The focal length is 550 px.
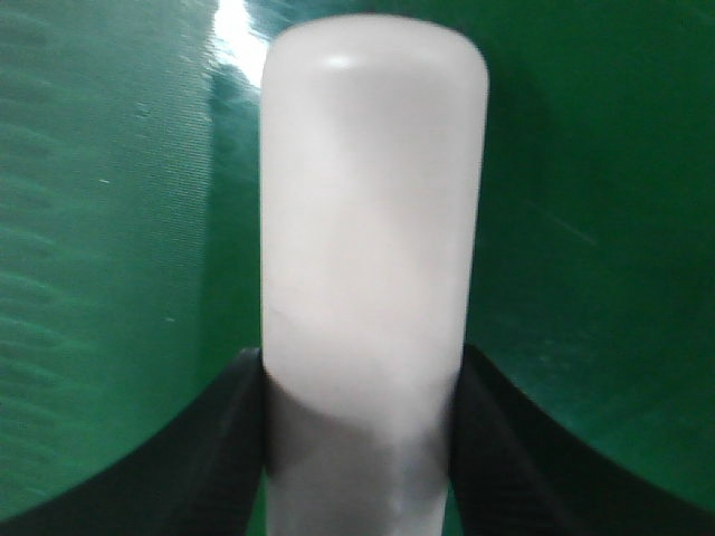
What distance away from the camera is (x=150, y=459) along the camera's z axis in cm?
7.6

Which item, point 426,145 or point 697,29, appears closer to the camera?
point 426,145

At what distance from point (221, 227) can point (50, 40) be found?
8.5 centimetres

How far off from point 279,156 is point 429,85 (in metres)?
0.029

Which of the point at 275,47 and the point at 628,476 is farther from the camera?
the point at 275,47

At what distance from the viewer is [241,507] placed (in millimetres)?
94

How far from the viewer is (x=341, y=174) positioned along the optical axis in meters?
0.094

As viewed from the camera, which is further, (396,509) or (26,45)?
(26,45)

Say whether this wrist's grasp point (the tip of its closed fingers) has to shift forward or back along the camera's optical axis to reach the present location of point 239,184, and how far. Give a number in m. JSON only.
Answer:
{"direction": "forward", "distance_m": 0.077}

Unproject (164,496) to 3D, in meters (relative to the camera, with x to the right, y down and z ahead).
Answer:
(-0.023, 0.029, 0.067)

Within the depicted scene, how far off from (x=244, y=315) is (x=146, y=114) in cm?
8.0

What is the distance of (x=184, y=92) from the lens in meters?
0.190

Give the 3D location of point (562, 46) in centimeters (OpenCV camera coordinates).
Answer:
(6.3, -6.4, 17.3)

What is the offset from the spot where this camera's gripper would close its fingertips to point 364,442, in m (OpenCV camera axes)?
(0.001, 0.007, -0.013)

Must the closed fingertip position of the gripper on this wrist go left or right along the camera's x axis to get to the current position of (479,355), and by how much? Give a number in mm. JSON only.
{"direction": "right", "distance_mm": 24}

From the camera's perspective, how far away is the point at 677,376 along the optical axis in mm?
199

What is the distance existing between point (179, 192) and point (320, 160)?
0.122 m

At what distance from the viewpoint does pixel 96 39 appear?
0.189 m

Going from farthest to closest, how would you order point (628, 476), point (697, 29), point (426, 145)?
point (697, 29) > point (426, 145) > point (628, 476)

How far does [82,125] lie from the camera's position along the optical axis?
0.198 m

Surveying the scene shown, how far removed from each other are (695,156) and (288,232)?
0.145m

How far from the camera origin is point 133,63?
19.0cm

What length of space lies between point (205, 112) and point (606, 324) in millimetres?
158

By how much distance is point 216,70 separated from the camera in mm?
187

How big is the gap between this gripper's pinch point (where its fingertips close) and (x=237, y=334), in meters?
0.106

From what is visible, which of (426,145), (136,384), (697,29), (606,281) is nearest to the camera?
(426,145)

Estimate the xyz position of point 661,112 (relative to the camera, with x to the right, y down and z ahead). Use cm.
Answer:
(9.5, -4.4, 17.4)
